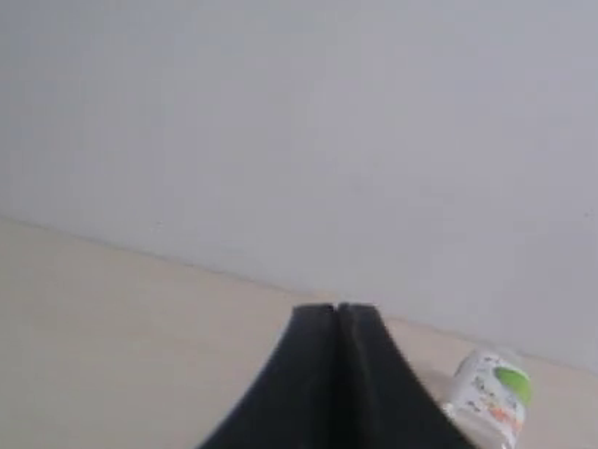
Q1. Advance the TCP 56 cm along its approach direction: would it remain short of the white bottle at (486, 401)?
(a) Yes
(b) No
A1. (b)

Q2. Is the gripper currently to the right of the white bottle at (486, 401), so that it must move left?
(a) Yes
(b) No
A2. (b)

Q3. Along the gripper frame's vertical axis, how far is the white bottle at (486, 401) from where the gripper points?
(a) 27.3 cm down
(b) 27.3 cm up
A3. (a)

